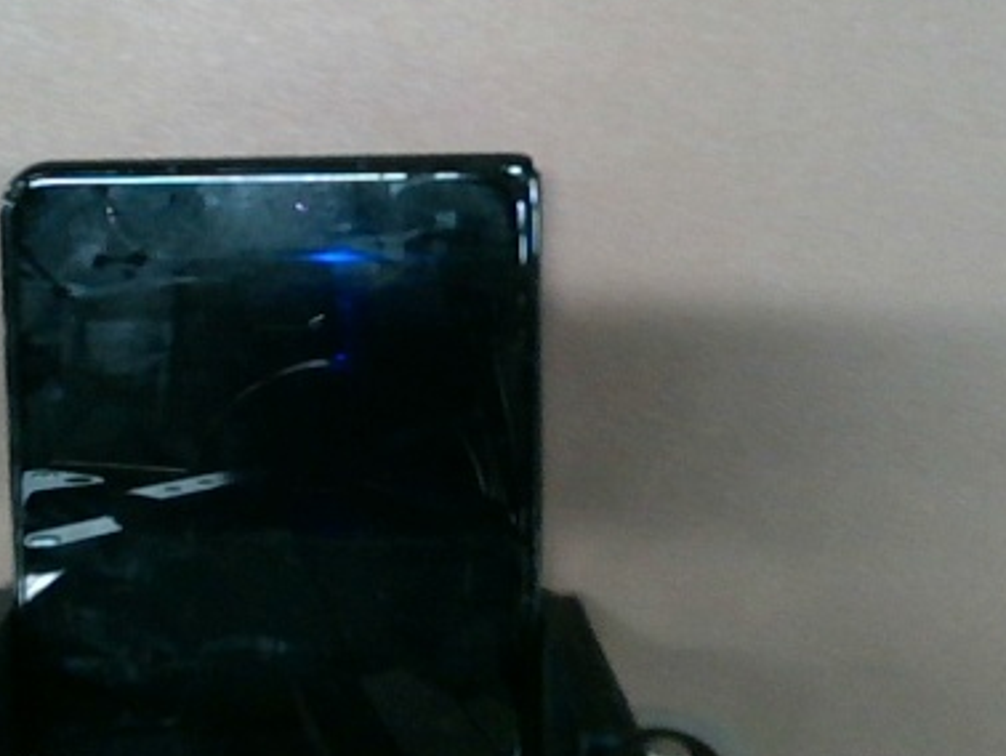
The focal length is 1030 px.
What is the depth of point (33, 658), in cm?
13.5
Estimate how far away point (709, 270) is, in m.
0.145
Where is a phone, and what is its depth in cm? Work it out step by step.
Pixel: (278, 358)
Edges: (14, 525), (536, 525)
Size in pixels = 536 − 14 = 522 px
Physical size ≈ 6.8 cm
Depth = focal length × physical size / size in pixels = 1030 × 6.8 / 522 = 13.4 cm
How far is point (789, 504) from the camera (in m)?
0.148
